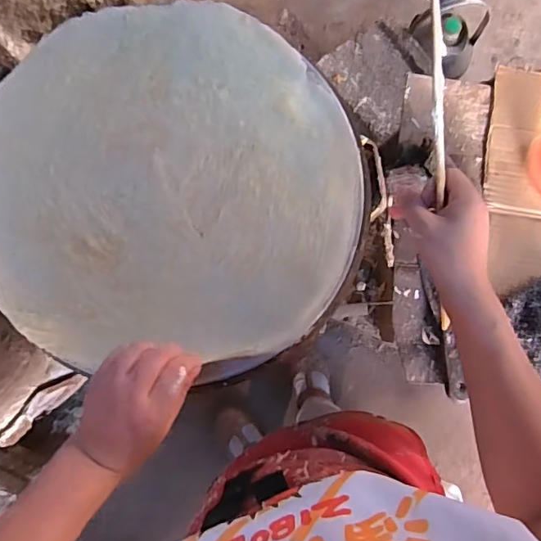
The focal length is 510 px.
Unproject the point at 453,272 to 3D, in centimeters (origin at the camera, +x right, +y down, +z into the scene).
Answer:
(15.2, 0.2, 40.6)

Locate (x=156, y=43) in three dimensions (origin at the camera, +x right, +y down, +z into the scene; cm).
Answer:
(-11.0, -22.6, 52.3)

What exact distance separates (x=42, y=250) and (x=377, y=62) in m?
0.775

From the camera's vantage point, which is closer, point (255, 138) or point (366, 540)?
point (366, 540)

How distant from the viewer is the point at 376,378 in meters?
1.364

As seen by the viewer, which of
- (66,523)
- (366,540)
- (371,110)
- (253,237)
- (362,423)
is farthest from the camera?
(371,110)

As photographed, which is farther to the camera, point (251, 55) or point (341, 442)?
point (341, 442)

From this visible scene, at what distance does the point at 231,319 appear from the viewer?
0.491 m

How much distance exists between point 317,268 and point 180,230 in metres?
0.138

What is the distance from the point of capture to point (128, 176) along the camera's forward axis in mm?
512

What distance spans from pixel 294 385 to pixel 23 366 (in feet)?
2.382

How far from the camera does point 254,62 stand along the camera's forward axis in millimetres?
514

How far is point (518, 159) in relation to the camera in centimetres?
62.9

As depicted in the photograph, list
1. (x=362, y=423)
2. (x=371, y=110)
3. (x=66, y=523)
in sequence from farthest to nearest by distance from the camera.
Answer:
1. (x=371, y=110)
2. (x=362, y=423)
3. (x=66, y=523)

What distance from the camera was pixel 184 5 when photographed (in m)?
0.525

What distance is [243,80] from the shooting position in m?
0.514

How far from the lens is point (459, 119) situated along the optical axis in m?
0.633

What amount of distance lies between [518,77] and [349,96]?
0.420 m

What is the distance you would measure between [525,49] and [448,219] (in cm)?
140.9

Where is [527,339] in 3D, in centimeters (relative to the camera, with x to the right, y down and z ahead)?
(31.0, 8.3, 57.6)

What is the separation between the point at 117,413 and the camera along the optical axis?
1.401 ft

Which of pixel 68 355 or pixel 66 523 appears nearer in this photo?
pixel 66 523

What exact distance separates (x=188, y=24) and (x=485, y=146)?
386 millimetres
